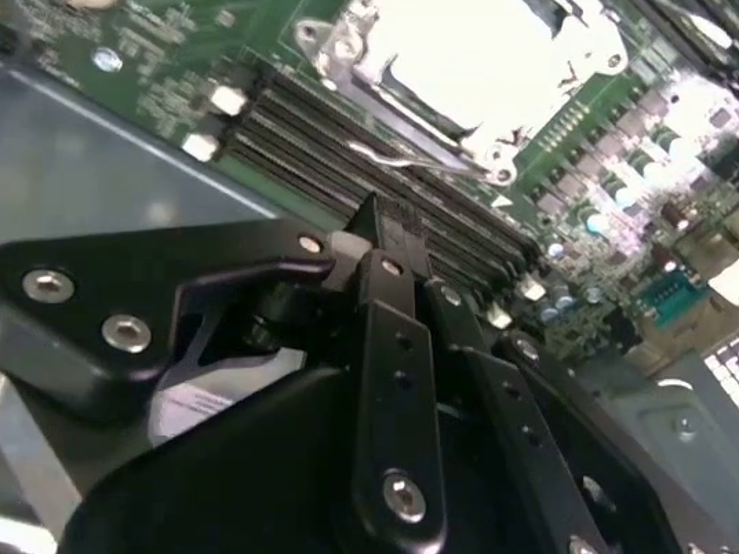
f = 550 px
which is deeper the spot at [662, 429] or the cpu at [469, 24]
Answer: spot at [662, 429]
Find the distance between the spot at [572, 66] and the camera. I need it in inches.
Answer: 7.6
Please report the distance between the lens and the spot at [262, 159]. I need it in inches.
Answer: 8.2
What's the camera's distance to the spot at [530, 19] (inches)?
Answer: 7.1
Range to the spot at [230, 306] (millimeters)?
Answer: 104
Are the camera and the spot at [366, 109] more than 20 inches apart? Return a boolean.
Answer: False
